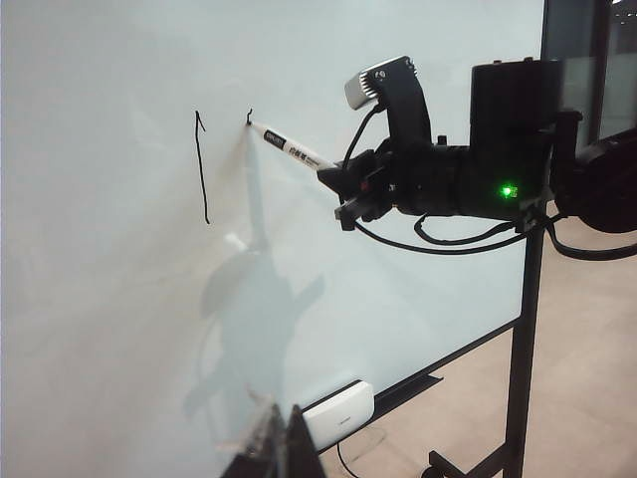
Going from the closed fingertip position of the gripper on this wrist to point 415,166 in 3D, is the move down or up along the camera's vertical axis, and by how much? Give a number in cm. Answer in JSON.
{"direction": "up", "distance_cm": 9.7}

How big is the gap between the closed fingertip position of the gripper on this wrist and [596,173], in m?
0.28

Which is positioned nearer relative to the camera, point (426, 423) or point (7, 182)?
point (7, 182)

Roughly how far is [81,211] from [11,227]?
5.6 centimetres

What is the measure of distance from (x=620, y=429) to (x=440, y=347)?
113.5 centimetres

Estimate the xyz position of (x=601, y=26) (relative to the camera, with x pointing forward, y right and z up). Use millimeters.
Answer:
(3565, 2166, 1689)

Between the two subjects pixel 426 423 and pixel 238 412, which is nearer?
pixel 238 412

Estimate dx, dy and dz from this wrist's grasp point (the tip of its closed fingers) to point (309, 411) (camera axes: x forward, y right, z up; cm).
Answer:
(54.1, -1.6, -20.3)

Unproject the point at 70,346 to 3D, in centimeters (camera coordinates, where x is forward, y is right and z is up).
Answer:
(45.0, -25.4, -10.5)

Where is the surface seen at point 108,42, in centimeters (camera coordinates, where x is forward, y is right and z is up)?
(40.7, -19.5, 17.7)

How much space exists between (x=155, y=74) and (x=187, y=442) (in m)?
0.42

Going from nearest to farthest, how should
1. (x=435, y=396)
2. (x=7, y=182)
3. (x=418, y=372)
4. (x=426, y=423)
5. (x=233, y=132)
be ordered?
(x=7, y=182)
(x=233, y=132)
(x=418, y=372)
(x=426, y=423)
(x=435, y=396)

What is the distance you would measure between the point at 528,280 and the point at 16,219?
85.6cm

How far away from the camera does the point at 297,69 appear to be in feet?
1.70

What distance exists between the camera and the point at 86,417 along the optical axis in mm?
475

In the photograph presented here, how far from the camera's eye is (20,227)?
0.40 metres

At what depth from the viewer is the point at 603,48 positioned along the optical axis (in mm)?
3630

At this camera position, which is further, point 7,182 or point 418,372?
point 418,372

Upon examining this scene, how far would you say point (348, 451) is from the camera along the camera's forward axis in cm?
151.4

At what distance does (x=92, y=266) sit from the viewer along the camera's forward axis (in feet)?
1.45

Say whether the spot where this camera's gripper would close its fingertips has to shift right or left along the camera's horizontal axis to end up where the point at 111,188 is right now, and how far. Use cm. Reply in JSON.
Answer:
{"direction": "left", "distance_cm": 19.8}

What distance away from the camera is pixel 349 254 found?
0.63 m

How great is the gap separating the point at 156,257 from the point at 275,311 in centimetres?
17.0

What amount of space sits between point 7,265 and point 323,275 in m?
0.35

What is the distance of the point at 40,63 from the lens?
1.250 feet

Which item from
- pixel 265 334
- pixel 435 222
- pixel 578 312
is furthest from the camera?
pixel 578 312

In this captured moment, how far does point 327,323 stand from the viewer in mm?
638
